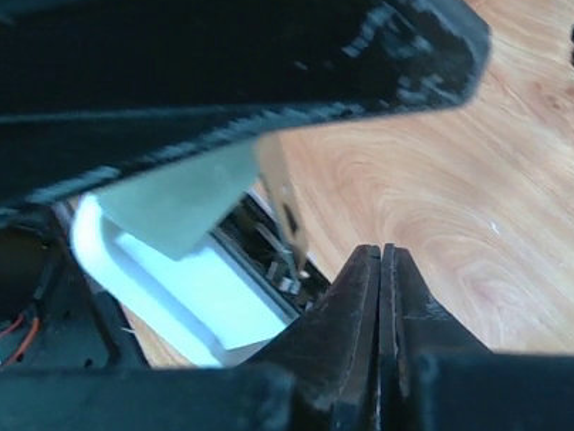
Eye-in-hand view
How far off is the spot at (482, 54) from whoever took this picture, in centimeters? about 7.2 cm
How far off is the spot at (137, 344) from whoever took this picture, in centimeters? about 38.8 cm
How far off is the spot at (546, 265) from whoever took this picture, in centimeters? about 28.1 cm
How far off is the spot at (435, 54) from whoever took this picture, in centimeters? about 7.1 cm
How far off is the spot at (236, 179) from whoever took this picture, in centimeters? about 10.1 cm
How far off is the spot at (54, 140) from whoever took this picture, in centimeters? about 7.2 cm
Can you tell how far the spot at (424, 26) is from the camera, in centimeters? about 6.7 cm
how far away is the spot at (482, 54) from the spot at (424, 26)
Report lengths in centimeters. about 1.0 cm
